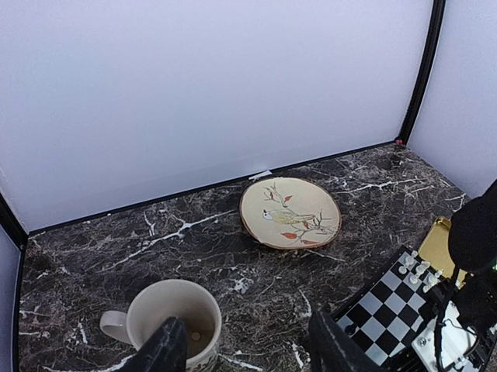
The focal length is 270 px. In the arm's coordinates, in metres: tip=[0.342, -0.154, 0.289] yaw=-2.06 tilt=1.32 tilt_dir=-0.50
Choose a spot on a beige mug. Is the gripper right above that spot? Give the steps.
Beige mug: pixel (173, 297)
Going straight down, the gripper lands: below the picture
Offset right in the picture ≈ -0.071 m
Offset up in the picture ≈ 0.096 m
Picture right, in the arm's axes = (cos(yaw), sin(yaw)) = (cos(-2.06), sin(-2.06)) = (-0.470, -0.883)
Picture up, in the arm's axes = (-sin(yaw), cos(yaw)) = (0.883, -0.470)
Move = offset right * picture right + offset up * picture up = -0.071 * (-0.470, -0.883) + 0.096 * (0.883, -0.470) = (0.118, 0.018) m
New position = tip + move = (0.342, -0.154) + (0.118, 0.018) = (0.460, -0.136) m
Distance to move = sqrt(0.118^2 + 0.018^2) = 0.119 m
Lined up (within 0.02 m)? 0.119 >= 0.02, so no
